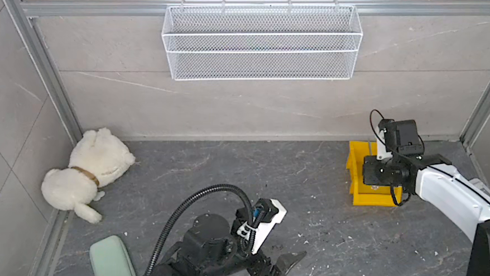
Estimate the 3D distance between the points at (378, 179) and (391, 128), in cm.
14.5
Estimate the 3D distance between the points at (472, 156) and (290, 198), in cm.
61.5
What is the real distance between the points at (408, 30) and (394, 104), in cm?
23.7
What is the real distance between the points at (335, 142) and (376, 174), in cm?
35.1
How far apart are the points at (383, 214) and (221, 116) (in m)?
0.534
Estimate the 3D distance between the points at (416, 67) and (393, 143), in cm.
39.5
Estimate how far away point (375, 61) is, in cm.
105.6
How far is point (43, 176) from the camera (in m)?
1.046
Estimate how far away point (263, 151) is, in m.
1.212
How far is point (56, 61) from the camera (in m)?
1.074
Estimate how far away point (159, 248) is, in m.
0.572
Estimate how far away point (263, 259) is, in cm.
66.8
